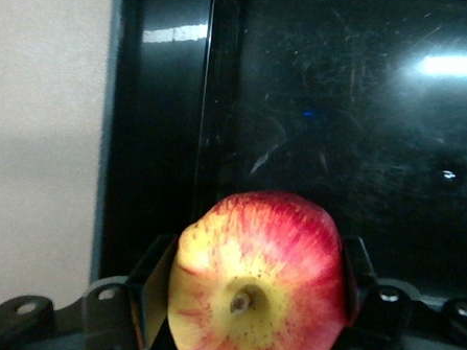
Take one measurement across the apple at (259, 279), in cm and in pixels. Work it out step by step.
Physical size ≈ 5.9 cm
Opposite edges: (169, 279), (345, 279)
Size in pixels = 345 - 169 = 176 px
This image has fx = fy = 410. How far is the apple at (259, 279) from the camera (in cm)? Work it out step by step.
Depth = focal length * physical size / size in pixels = 410 * 5.9 / 176 = 13.7 cm
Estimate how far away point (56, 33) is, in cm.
25.3
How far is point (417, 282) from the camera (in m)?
0.236
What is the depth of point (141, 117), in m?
0.172
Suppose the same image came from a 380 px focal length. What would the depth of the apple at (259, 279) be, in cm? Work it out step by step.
Depth = focal length * physical size / size in pixels = 380 * 5.9 / 176 = 12.7 cm
